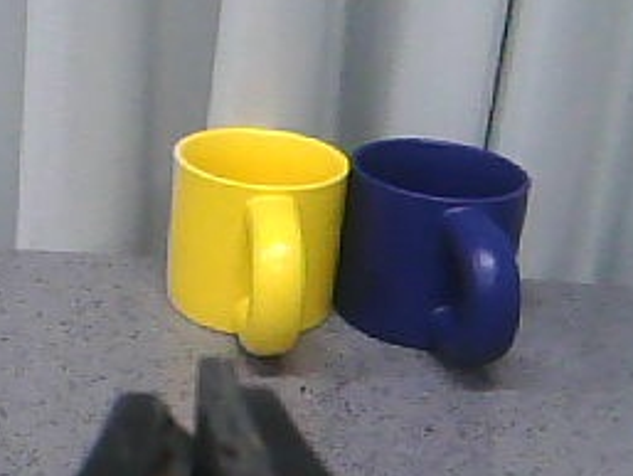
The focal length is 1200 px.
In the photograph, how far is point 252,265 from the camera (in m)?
0.559

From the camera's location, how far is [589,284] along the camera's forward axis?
709mm

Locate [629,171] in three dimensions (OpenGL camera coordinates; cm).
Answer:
(17.3, 3.8, -69.9)

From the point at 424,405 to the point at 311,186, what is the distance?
0.114m

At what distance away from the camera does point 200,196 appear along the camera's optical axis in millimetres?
588

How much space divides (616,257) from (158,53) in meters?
0.288

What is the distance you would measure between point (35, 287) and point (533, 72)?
284 millimetres

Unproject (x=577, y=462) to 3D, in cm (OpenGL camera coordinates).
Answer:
(11.0, -9.5, -53.3)

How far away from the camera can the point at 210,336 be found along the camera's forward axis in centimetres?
59.8

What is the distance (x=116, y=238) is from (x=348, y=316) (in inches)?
5.74

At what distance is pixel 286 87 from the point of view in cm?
65.1

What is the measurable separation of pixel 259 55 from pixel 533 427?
237 millimetres

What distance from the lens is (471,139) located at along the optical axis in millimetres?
664

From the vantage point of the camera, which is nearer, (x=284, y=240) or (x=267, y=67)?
(x=284, y=240)

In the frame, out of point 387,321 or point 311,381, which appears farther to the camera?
point 387,321

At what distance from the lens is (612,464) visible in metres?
0.534

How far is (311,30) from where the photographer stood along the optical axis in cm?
64.3

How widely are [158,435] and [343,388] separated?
0.463m

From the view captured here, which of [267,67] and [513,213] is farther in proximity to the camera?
[267,67]

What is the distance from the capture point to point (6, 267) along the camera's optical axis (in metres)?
0.646

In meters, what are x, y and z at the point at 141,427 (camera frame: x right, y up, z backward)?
(-0.016, -0.017, -0.109)
